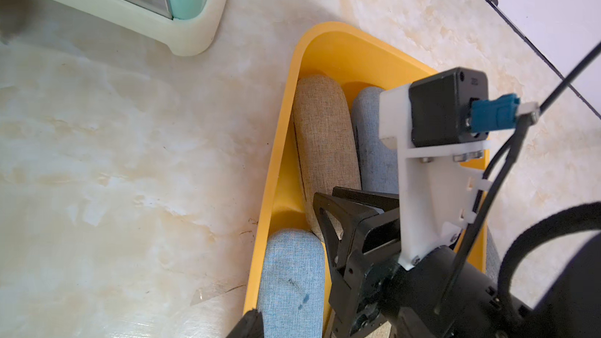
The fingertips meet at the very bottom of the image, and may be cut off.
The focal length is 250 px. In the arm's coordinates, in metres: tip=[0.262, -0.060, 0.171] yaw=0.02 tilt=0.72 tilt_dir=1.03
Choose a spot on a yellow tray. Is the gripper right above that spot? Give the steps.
Yellow tray: at (336, 51)
Spot straight below the gripper: (262, 270)
Error right in the image ≈ 0.057 m
Error up in the image ≈ 0.182 m
Image right, in the arm's axes = (cos(yaw), sin(yaw)) = (cos(0.02), sin(0.02)) = (1.000, 0.020)
Image up, in the arm's axes = (-sin(yaw), cos(yaw)) = (-0.020, 1.000)
Move = error right · image right + error up · image up = 0.057 · (1.000, 0.020) + 0.182 · (-0.020, 1.000) = (0.053, 0.183) m
Target = tip + move = (0.262, -0.060) + (0.053, 0.183) = (0.315, 0.123) m
Length of the move = √(0.053² + 0.183²) = 0.191 m
Lined up (within 0.02 m)? 0.191 ≥ 0.02, so no
